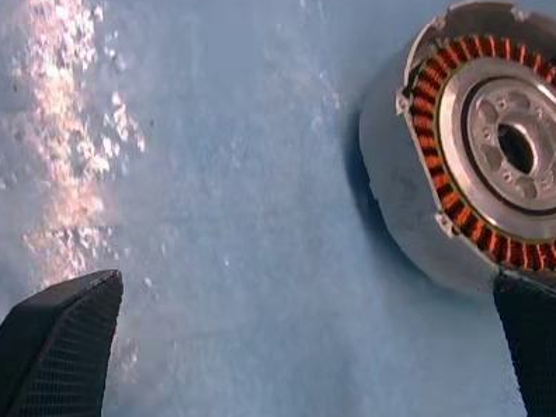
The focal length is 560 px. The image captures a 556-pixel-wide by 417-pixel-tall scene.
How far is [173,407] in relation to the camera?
14.3 cm

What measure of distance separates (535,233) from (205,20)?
12.2 cm

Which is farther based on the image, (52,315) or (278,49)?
(278,49)

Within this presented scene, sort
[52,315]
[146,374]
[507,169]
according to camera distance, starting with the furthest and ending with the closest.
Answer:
[507,169], [146,374], [52,315]

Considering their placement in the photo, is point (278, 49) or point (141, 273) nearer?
point (141, 273)

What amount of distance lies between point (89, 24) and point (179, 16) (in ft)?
0.092

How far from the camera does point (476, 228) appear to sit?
16.3cm

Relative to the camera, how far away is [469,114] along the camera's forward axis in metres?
0.174

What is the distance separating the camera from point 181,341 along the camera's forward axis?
0.148 meters

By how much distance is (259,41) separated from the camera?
18.2 cm

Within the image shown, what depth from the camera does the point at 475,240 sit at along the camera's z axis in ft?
0.526

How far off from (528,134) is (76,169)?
5.52 inches

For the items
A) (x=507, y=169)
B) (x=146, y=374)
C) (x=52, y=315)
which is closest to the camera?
(x=52, y=315)

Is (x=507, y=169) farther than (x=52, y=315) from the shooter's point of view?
Yes

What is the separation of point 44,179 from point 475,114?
0.128 metres

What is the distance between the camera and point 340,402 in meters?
0.158

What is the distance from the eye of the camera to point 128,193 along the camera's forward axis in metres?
0.154

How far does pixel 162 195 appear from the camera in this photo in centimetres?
15.7

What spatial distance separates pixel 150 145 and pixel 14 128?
37mm

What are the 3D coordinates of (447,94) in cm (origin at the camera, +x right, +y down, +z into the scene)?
(5.1, -3.4, 17.3)

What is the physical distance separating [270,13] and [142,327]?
0.361 feet

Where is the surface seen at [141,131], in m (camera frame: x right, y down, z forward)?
(-0.040, -0.022, 0.160)

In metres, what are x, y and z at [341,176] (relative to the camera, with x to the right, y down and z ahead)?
(0.020, -0.010, 0.180)
